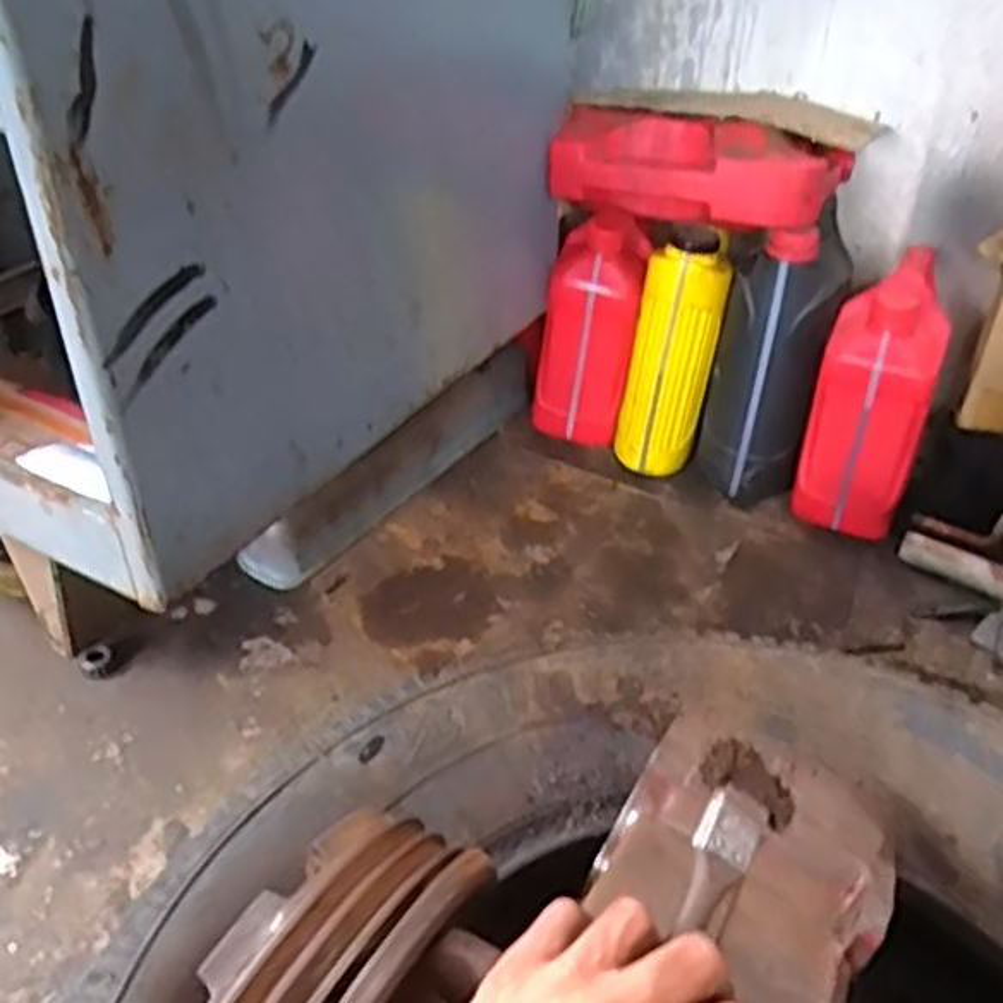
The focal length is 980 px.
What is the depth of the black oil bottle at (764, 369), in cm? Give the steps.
Endpoints: (831, 196), (736, 501)
Physical size ≈ 37.1 cm
Size in pixels = √((831 - 736)² + (501 - 196)²) = 319 px
Depth = focal length · physical size / size in pixels = 980 · 37.1 / 319 = 114.0 cm
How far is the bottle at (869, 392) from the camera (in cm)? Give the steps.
Endpoints: (915, 247), (834, 531)
Physical size ≈ 32.6 cm
Size in pixels = √((915 - 834)² + (531 - 247)²) = 295 px
Depth = focal length · physical size / size in pixels = 980 · 32.6 / 295 = 108.3 cm
